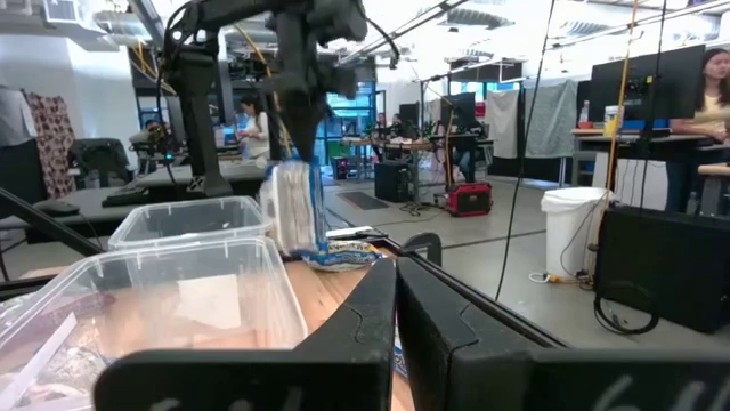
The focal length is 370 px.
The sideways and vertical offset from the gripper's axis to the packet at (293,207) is 4.0 in left and 4.4 in down.
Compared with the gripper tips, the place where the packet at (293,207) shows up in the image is higher.
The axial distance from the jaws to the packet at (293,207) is 14.0 in.
